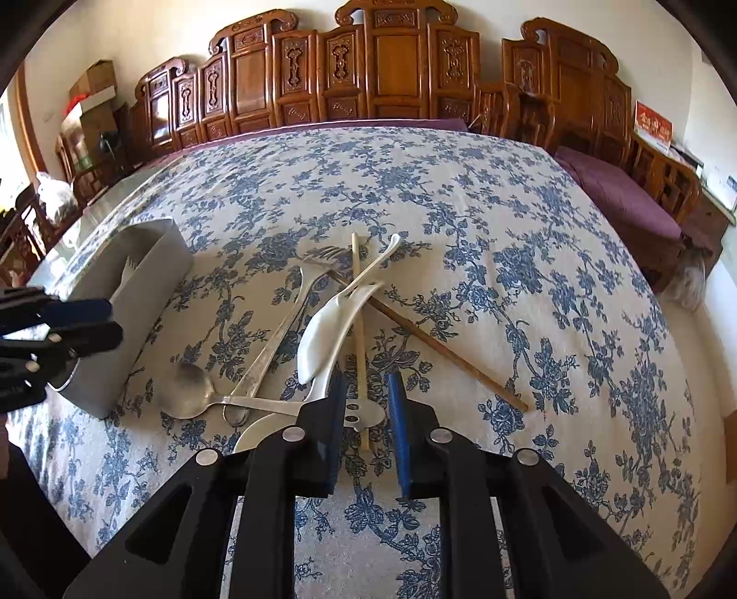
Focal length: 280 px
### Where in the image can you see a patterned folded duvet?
I don't see any patterned folded duvet in this image.

### Tell me which of the spot at pixel (463,386) and the blue-flowered tablecloth at pixel (506,221) sits nearer to the lens.
the spot at pixel (463,386)

### So how far away from us is the spot at pixel (435,296) in this picture (centimeters)?
21.5 cm

